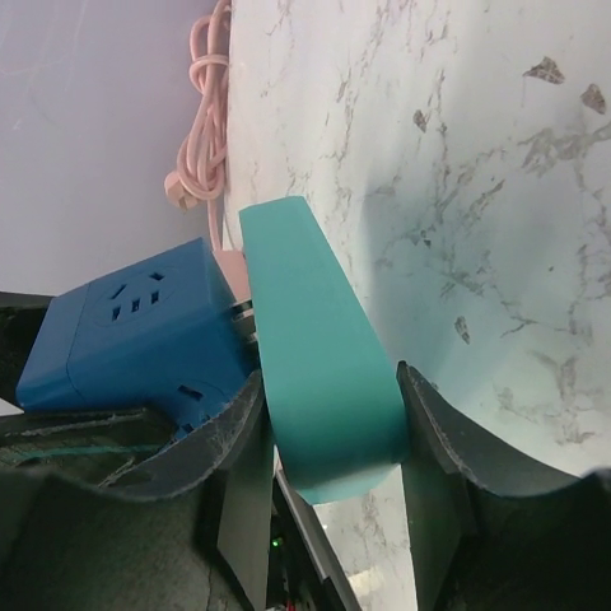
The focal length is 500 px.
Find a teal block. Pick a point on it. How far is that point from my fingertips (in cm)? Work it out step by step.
Where the fingertips would meet: at (341, 376), depth ≈ 14.9 cm
Teal block: at (337, 410), depth ≈ 11.2 cm
Forward = object depth - fingertip depth = 11.2 - 14.9 = -3.7 cm
Right of the fingertips ≈ 0.0 cm
Down from the fingertips ≈ 0.3 cm
Total distance = √(forward² + right² + down²) = √((-3.7)² + 0.0² + 0.3²) = 3.7 cm
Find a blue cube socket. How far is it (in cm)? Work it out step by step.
Position in the image: (144, 334)
Edge pixels: (21, 404), (231, 321)
Size in pixels = √((231 - 21)² + (404 - 321)²) = 226 px
Physical size ≈ 6.1 cm
Depth = focal length × physical size / size in pixels = 500 × 6.1 / 226 = 13.5 cm
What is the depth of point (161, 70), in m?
0.45
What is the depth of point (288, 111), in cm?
32.1
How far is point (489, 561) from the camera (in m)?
0.06
